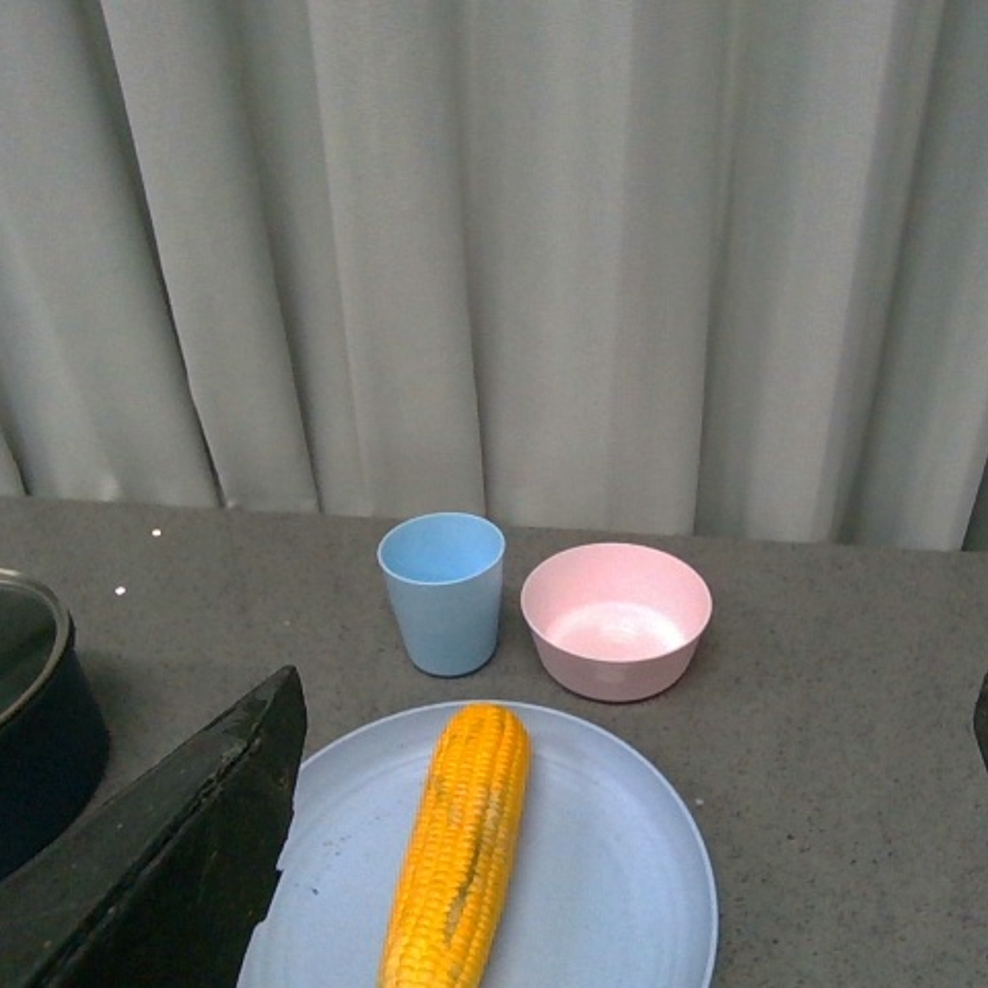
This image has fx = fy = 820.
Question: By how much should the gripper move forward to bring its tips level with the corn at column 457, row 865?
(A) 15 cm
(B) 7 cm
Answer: (A) 15 cm

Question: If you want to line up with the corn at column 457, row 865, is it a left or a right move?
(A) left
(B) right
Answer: (A) left

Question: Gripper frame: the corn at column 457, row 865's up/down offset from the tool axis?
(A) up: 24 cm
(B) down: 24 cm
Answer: (B) down: 24 cm

